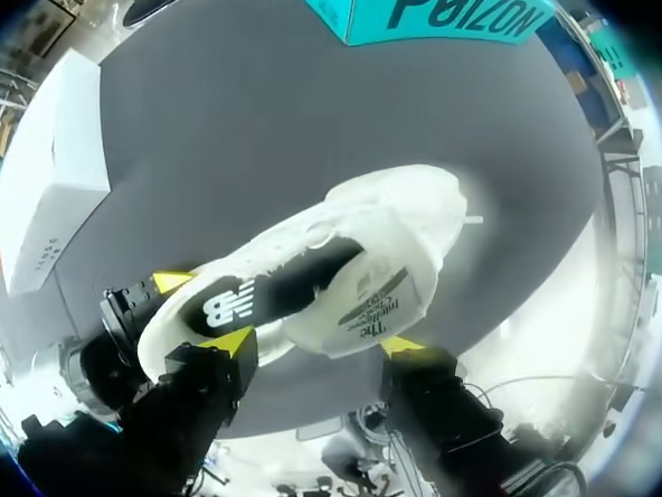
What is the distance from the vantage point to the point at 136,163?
199 millimetres

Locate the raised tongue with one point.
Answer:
(358,303)

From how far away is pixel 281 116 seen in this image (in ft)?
0.681

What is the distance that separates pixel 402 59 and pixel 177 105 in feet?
0.898

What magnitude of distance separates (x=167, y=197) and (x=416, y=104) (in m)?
0.292

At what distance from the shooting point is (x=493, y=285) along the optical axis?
24.0 cm

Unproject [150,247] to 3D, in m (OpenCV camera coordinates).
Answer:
(-0.204, 0.000, 0.211)

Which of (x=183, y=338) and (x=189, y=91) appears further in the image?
(x=189, y=91)

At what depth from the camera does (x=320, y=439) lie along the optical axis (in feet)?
2.415

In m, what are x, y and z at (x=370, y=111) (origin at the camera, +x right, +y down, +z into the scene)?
(0.043, -0.140, 0.212)

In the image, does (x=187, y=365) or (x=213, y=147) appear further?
(x=213, y=147)

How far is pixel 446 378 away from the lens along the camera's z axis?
70 mm

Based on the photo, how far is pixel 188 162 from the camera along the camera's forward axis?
20.5 centimetres

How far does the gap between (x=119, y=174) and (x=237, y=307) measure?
0.238 meters

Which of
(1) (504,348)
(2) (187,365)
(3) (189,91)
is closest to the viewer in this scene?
(2) (187,365)

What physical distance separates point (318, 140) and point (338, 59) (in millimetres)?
109

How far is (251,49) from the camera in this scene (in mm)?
195

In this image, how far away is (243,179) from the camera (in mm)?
212
